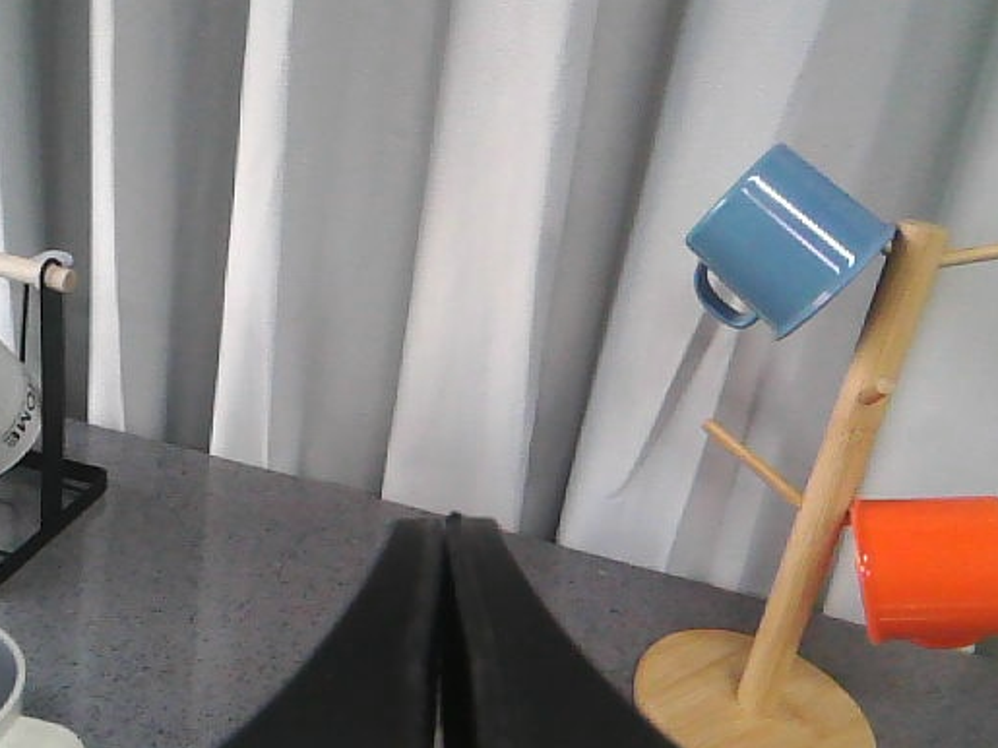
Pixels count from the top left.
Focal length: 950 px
What's the distance to the cup at 783,239 from the camera position? I need it in centimetres. Number only. 42.8
Jaw opening for the cup at 783,239? I need it in centimetres. Number only. 6.6
